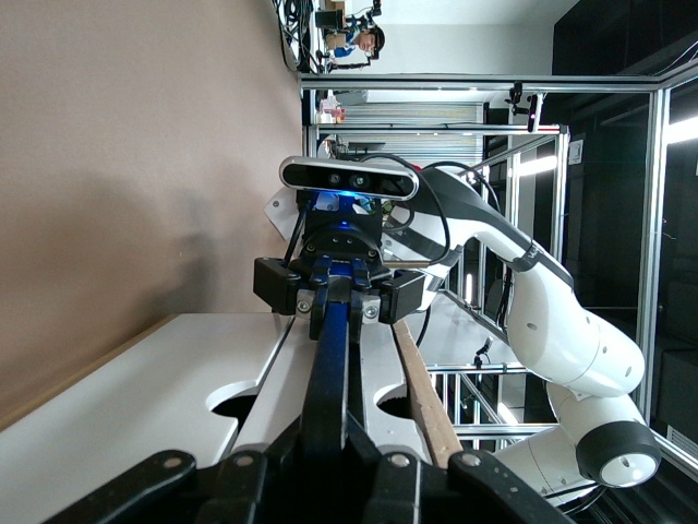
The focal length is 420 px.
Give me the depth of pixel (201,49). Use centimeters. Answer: Approximately 47.0cm.
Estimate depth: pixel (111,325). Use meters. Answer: Approximately 0.292m.
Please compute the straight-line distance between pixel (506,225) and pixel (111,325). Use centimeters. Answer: Approximately 43.2cm.
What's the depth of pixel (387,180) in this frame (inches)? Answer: Approximately 12.8in.
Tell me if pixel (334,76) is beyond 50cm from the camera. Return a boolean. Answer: True
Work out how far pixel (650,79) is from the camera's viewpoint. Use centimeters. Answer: Approximately 127.4cm.
